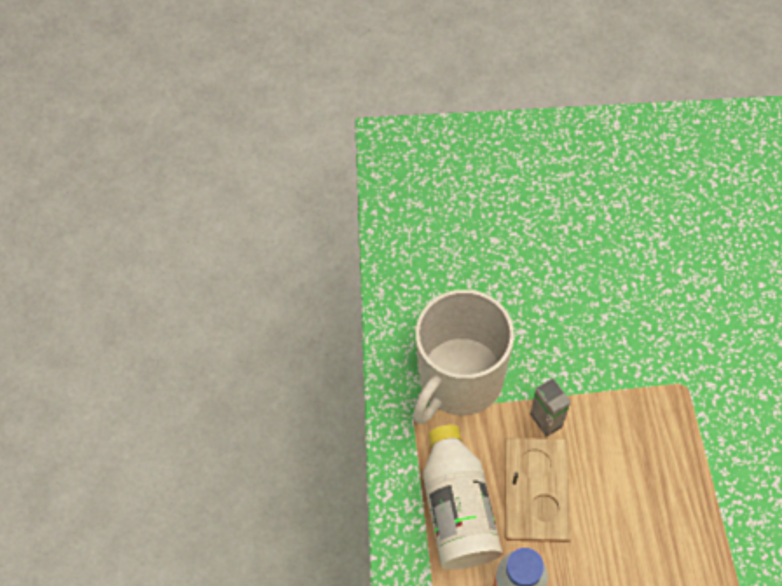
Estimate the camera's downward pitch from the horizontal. 62 deg
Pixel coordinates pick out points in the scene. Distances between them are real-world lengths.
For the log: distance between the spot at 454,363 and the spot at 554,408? 134 millimeters
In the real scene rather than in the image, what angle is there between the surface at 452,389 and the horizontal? 89 deg
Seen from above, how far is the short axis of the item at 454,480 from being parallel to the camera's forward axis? 80 deg
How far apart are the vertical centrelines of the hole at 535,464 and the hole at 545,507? 43 millimeters
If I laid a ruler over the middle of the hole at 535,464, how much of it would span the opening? 30 millimeters
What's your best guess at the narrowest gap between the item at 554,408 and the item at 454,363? 34 millimeters
